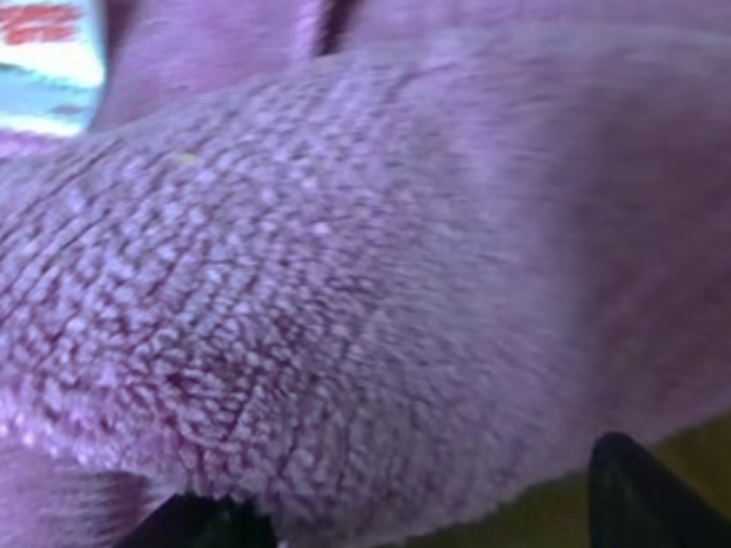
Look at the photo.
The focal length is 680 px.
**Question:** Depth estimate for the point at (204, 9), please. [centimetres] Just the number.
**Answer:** 13.4

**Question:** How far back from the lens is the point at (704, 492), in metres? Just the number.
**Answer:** 0.144

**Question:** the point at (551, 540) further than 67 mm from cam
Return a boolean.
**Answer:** true

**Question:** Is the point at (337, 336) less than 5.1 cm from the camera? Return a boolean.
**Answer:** false

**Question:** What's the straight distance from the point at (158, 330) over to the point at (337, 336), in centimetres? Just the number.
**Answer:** 2.4

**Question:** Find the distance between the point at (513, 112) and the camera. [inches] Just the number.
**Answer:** 4.6

